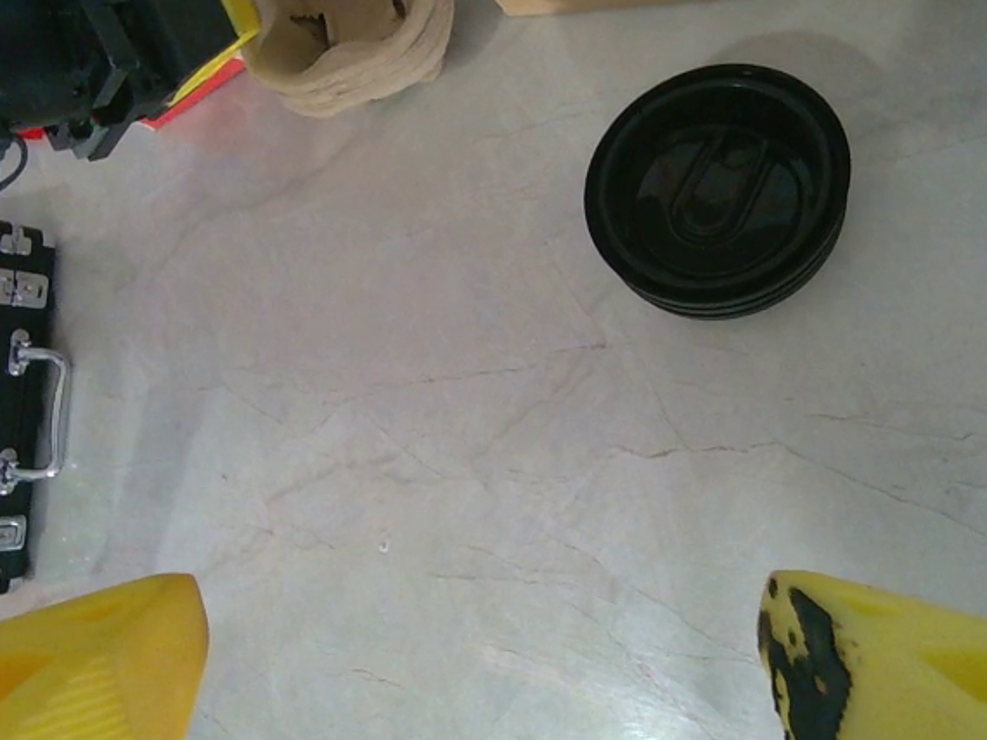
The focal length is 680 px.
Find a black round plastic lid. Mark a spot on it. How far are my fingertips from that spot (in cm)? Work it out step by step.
Where the fingertips would meet: pixel (480, 609), depth ≈ 9.3 cm
Black round plastic lid: pixel (717, 181), depth ≈ 25.9 cm
Ahead = object depth − fingertip depth = 25.9 − 9.3 = 16.6 cm
Right of the fingertips ≈ 9.3 cm
Down from the fingertips ≈ -10.1 cm
Total distance = √(ahead² + right² + down²) = √(16.6² + 9.3² + (-10.1)²) = 21.5 cm
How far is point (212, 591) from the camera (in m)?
0.436
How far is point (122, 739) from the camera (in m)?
0.073
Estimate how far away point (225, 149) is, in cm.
46.2
